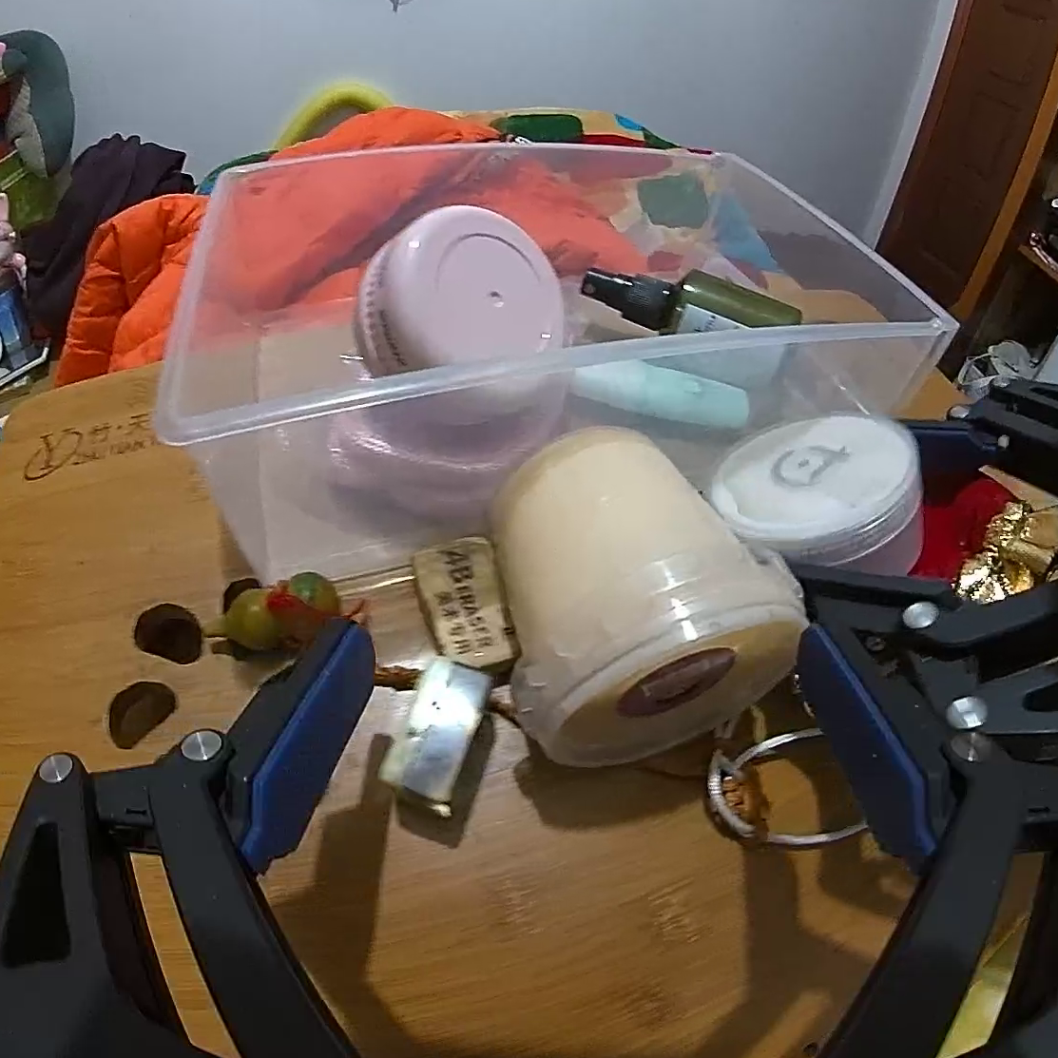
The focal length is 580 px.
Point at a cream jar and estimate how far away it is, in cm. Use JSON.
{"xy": [645, 594], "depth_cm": 10.9}
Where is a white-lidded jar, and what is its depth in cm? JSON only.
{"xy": [821, 480], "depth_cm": 15.3}
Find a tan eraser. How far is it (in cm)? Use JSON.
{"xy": [465, 604], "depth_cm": 15.2}
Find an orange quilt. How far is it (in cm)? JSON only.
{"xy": [436, 176], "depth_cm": 22.4}
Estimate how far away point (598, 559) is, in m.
0.12
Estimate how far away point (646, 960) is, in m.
0.10
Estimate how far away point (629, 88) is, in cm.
157.7
